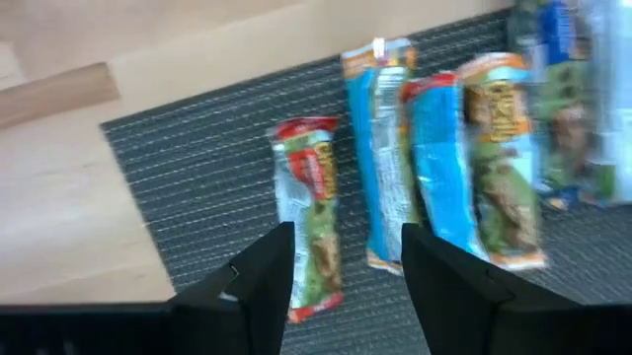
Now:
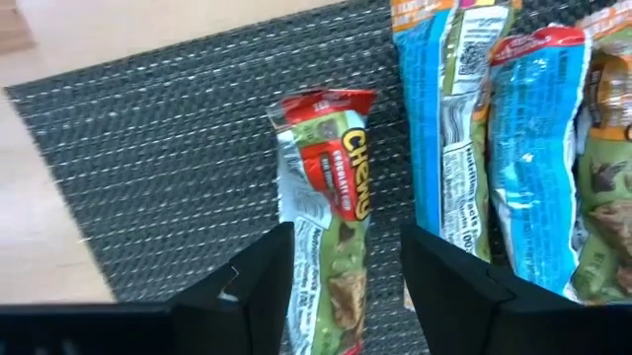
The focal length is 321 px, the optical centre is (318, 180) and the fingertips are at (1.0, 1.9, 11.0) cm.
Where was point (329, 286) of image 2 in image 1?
[312, 246]
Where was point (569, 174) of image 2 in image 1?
[460, 164]
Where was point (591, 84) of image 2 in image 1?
[467, 108]
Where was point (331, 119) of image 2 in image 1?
[306, 136]
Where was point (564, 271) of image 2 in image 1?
[467, 228]
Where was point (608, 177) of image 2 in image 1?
[486, 166]
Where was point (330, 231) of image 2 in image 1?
[310, 208]
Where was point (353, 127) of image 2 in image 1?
[321, 140]
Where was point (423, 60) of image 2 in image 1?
[359, 98]
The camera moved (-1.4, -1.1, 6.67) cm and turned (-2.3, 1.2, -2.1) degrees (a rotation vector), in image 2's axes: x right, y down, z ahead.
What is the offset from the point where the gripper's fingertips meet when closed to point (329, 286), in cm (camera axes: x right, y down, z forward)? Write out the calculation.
Same point in image 1: (312, 246)
Lens distortion: small
With the camera's turn undone = (312, 246) rotated by (2.3, -1.2, 2.1) degrees = (303, 232)
Parallax in y = 232 − 286 = -54 px
Pixels from centre = 232 − 180 = 52 px
Depth = (focal length × move down − pixels from centre × move ahead) ÷ parallax = (321 × (-1.1) − 52 × 6.67) ÷ (-54) = (-353.1 − 346.84) ÷ (-54) = -699.94 ÷ (-54) = 13.0 cm
Right of the camera = (x − centre x) × depth ÷ focal length = (329 − 318) × 13.0 ÷ 321 = 0.4 cm
Down from the camera = (y − centre y) × depth ÷ focal length = (286 − 180) × 13.0 ÷ 321 = 4.3 cm
From the fingertips = (right, down, depth) − fingertips = (0.4, 4.3, 13.0) − (1.0, 1.9, 11.0) = (-0.6, 2.4, 2.0) cm
Is that point where the fingertips would close? no
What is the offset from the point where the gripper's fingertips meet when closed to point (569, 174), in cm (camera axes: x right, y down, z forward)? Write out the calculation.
Same point in image 1: (460, 164)
Lens distortion: small
With the camera's turn undone = (460, 164) rotated by (2.3, -1.2, 2.1) degrees = (453, 156)
Parallax in x = 453 − 569 = -116 px
Pixels from centre = 453 − 318 = 135 px
Depth = (focal length × move right − pixels from centre × move ahead) ÷ parallax = (321 × (-1.4) − 135 × 6.67) ÷ (-116) = (-449.4 − 900.45) ÷ (-116) = -1349.85 ÷ (-116) = 11.6 cm
Right of the camera = (x − centre x) × depth ÷ focal length = (569 − 318) × 11.6 ÷ 321 = 9.1 cm
Down from the camera = (y − centre y) × depth ÷ focal length = (174 − 180) × 11.6 ÷ 321 = -0.2 cm
From the fingertips = (right, down, depth) − fingertips = (9.1, -0.2, 11.6) − (1.0, 1.9, 11.0) = (8.1, -2.1, 0.6) cm
Is that point where the fingertips would close? no
